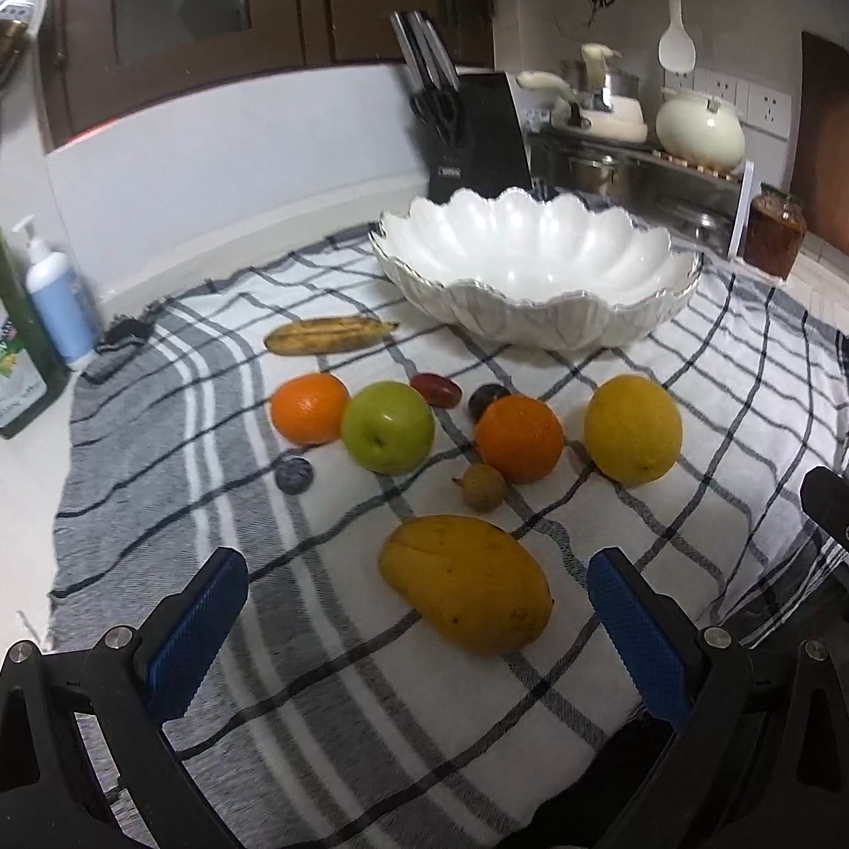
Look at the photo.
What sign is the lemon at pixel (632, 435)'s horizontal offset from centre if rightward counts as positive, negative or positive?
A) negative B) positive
B) positive
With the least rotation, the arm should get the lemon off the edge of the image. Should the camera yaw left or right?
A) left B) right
A) left
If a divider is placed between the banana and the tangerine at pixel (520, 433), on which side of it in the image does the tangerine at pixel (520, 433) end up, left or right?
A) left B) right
B) right
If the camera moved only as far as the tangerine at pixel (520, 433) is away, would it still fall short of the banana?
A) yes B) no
A) yes
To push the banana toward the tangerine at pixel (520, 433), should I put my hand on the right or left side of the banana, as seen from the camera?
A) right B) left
B) left
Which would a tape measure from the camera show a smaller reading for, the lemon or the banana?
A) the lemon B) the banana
A) the lemon
